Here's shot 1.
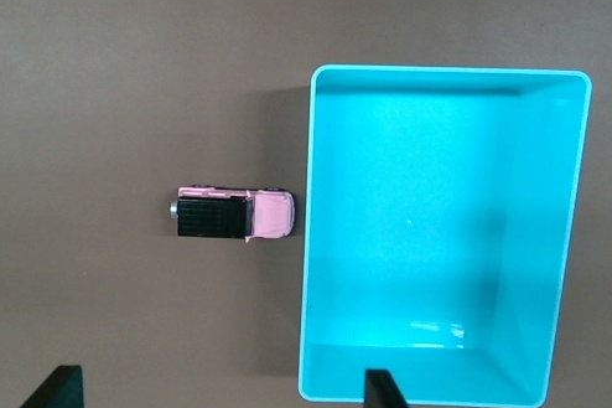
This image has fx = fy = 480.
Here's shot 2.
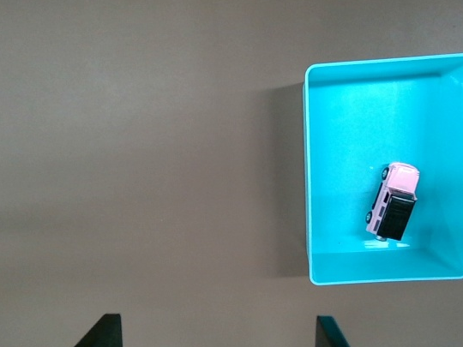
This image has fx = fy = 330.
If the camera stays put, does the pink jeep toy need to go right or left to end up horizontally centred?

left

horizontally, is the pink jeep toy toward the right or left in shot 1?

left

